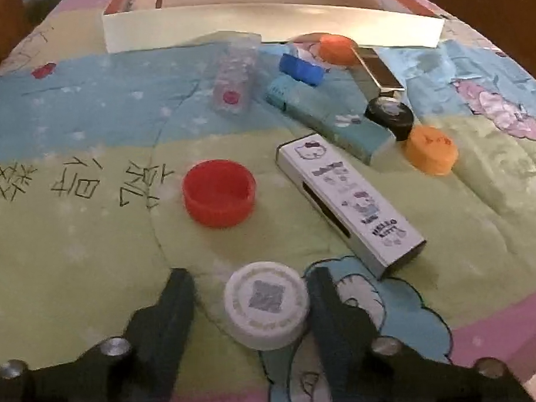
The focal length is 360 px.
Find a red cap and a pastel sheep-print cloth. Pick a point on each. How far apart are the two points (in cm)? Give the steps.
Red cap: pixel (218, 191), depth ≈ 15.2 cm
Pastel sheep-print cloth: pixel (49, 223), depth ≈ 14.1 cm
Gap in the image plane ≈ 7.7 cm
Depth gap = 15.2 - 14.1 = 1.1 cm
Straight-line distance = sqrt(gap in the image plane^2 + depth gap^2) = sqrt(7.7^2 + 1.1^2) = 7.8 cm
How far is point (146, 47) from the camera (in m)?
0.263
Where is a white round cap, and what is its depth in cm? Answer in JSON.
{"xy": [263, 297], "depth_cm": 11.4}
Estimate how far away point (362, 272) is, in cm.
13.5
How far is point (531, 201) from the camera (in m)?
0.163
